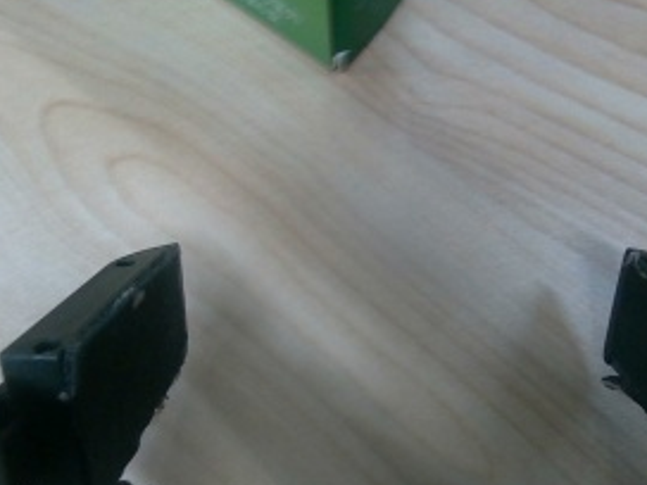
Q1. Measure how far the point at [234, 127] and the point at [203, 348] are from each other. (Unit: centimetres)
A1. Just about 5.0 centimetres.

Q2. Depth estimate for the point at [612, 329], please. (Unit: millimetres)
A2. The depth is 92 millimetres.

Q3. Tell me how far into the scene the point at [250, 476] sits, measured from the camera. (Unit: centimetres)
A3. The depth is 10.1 centimetres.

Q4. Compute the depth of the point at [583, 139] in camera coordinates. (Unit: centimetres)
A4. Estimated at 11.7 centimetres.

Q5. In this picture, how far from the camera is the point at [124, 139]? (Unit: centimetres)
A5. Close to 12.0 centimetres.

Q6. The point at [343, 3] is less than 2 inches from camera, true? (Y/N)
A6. N.

